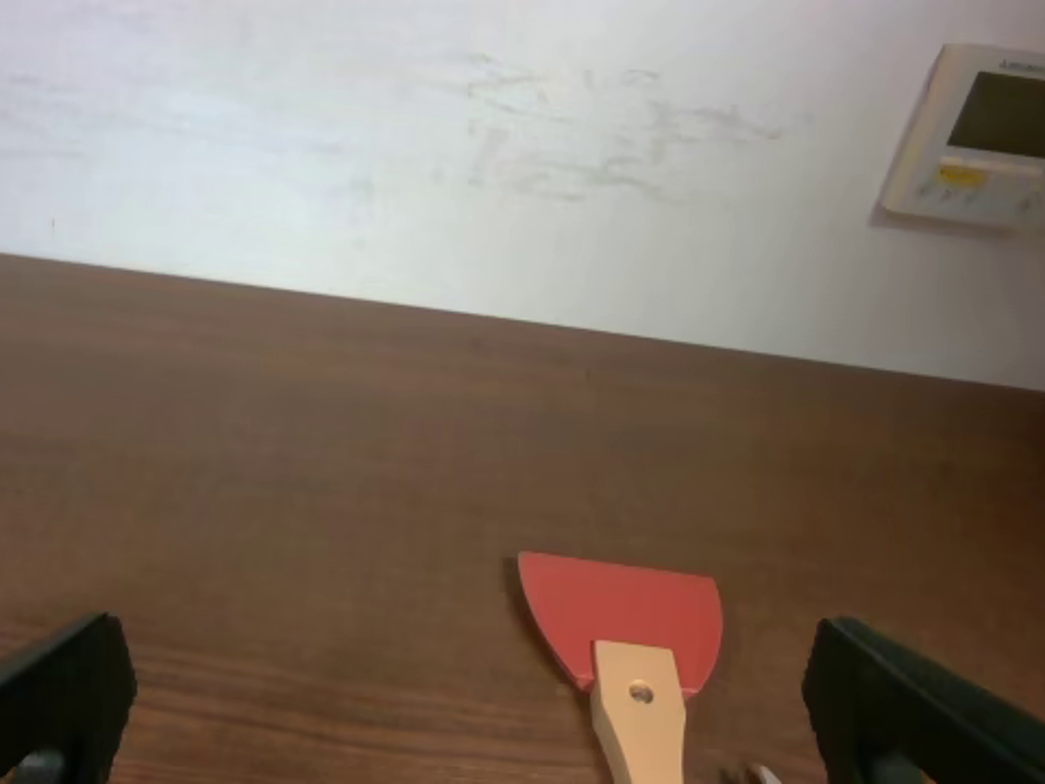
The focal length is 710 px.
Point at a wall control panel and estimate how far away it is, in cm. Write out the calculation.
Location: (996, 136)
Edge pixels: (986, 225), (1011, 51)
Size in the image = sqrt((1011 - 986)^2 + (225 - 51)^2) = 176 px
Physical size: about 13.2 cm
Depth = focal length * physical size / size in the image = 710 * 13.2 / 176 = 53.2 cm
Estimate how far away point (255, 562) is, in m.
0.341
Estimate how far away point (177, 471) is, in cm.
39.3
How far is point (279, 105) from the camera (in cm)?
55.2
